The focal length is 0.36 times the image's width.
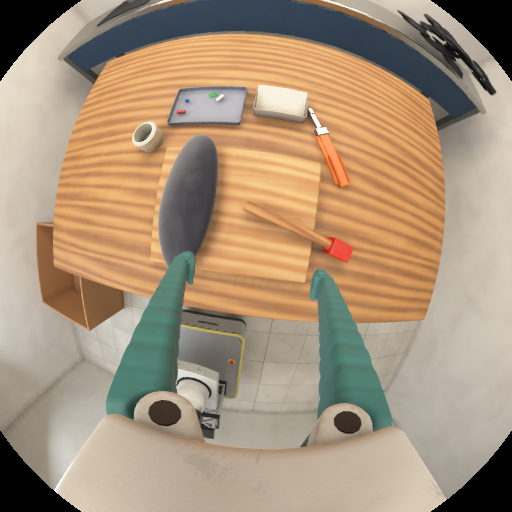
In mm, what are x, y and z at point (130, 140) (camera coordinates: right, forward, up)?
(-473, 496, 435)

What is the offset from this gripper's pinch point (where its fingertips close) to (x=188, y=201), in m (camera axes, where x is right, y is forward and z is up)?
(-0.169, 0.142, 0.170)

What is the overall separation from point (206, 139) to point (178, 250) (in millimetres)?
321

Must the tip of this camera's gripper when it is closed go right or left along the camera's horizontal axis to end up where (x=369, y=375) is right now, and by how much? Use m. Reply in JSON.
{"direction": "right", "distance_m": 0.055}

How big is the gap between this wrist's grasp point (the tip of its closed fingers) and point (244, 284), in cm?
27.8

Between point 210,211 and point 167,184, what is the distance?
6.37 inches

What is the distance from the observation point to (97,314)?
3.185ft

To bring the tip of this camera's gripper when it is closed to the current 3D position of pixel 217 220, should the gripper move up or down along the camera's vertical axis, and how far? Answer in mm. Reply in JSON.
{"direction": "up", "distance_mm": 132}

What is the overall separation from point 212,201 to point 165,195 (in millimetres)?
144

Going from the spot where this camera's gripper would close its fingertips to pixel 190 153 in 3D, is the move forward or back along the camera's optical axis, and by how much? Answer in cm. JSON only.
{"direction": "forward", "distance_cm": 14.0}

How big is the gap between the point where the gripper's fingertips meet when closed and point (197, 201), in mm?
264

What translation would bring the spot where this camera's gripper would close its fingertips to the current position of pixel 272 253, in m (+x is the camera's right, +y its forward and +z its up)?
(0.051, 0.234, 0.037)

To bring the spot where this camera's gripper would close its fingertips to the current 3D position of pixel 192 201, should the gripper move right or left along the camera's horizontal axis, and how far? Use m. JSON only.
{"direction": "left", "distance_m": 0.158}

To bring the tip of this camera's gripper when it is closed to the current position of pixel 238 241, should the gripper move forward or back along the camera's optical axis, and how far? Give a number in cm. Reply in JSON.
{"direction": "forward", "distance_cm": 22.8}

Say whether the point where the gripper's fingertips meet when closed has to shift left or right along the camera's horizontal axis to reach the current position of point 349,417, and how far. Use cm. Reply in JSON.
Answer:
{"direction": "right", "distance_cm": 3.2}

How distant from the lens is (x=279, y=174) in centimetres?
50.4

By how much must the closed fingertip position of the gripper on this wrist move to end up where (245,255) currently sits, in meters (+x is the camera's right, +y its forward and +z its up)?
(-0.026, 0.234, 0.032)

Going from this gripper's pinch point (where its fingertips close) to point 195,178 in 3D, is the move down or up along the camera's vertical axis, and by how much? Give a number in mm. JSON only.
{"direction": "up", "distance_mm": 230}

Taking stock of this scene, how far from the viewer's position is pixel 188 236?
0.461 meters

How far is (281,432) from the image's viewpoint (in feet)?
4.077
